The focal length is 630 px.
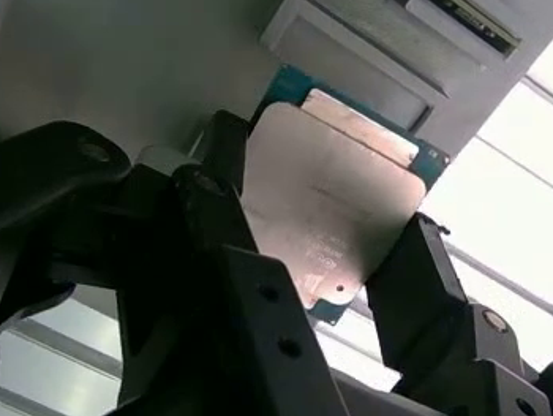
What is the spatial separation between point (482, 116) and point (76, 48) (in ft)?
0.42

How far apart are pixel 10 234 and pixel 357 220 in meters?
0.08

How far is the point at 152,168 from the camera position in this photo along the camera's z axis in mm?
118

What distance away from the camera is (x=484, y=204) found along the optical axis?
219mm

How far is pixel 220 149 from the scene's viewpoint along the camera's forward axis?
12.9 centimetres

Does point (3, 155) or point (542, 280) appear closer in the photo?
point (3, 155)

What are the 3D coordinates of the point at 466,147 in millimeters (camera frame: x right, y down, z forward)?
(64, -20, 209)

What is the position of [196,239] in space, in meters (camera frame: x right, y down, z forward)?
(-0.012, 0.005, 0.093)

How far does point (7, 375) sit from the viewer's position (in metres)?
0.25

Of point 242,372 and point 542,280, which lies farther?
point 542,280

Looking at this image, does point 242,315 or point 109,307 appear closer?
point 242,315

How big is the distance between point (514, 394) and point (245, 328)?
4.5 cm

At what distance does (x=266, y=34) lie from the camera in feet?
0.57

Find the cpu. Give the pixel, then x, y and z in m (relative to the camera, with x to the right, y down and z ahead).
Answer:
(327,204), at (0.012, -0.001, 0.142)

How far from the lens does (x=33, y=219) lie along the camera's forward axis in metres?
0.09

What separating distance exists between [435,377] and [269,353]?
1.93 inches

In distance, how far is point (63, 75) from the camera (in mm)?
193

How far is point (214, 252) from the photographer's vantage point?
0.09 m
